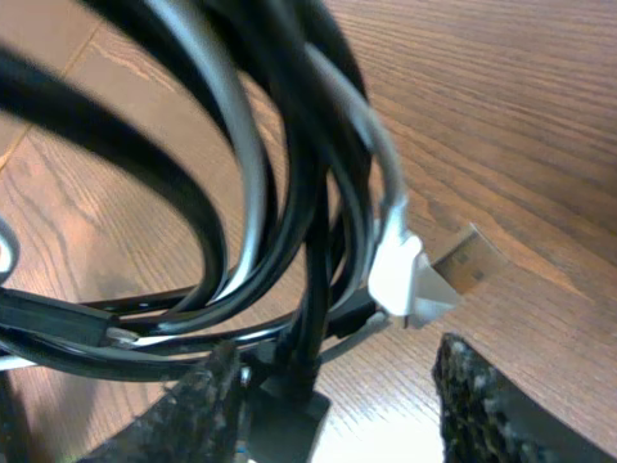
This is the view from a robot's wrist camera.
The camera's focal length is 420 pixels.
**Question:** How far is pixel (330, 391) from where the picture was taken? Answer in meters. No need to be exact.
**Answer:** 0.26 m

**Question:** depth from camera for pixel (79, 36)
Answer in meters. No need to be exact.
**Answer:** 0.76 m

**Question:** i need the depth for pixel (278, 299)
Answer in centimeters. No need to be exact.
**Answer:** 31 cm

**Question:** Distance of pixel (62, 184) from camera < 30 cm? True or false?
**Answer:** false

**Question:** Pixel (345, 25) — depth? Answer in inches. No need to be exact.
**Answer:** 15 in

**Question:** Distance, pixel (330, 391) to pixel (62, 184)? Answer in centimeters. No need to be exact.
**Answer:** 52 cm

